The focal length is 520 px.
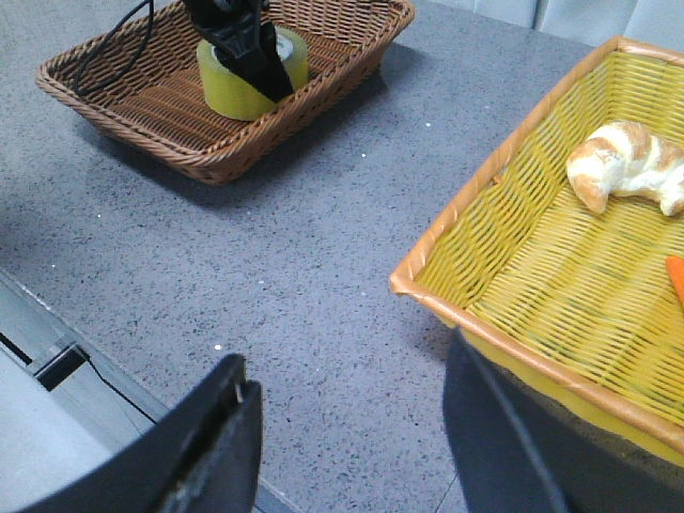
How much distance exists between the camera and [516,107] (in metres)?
0.566

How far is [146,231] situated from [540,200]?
33.1 cm

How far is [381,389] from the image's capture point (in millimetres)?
347

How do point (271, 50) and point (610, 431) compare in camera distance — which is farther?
point (271, 50)

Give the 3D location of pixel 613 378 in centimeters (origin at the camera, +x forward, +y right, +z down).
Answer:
(33.6, 17.4, 8.5)

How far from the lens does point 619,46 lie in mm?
498

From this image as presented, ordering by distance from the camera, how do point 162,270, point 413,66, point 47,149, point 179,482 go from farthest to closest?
point 413,66 > point 47,149 > point 162,270 > point 179,482

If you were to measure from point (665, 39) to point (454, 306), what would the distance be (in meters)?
0.511

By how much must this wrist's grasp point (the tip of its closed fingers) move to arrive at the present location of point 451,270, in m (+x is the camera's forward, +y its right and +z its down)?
(0.236, 0.073, -0.014)

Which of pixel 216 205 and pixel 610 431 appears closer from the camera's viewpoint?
pixel 610 431

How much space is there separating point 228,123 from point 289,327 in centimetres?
24.7

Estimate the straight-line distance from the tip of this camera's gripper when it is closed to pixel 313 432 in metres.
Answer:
0.229

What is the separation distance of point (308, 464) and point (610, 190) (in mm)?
319

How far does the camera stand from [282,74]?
476 millimetres

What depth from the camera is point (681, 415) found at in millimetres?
321

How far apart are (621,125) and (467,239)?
0.185 metres

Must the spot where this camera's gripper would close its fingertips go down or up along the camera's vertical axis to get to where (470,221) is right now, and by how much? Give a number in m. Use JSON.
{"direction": "up", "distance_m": 0.048}

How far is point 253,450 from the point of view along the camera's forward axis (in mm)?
105

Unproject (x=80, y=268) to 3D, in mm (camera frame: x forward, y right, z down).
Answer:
(421, -205, 20)

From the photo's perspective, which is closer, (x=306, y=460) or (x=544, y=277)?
(x=306, y=460)

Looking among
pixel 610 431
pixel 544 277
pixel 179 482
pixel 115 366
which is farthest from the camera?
pixel 544 277

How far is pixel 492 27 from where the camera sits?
689 mm

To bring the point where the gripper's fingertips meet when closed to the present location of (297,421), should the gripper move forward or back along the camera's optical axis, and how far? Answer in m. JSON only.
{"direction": "forward", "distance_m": 0.217}

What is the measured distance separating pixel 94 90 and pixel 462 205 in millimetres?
399

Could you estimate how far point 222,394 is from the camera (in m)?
0.091

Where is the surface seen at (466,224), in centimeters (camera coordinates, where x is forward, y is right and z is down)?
(36.5, 8.9, -1.3)

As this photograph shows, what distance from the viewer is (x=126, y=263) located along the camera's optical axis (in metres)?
0.424
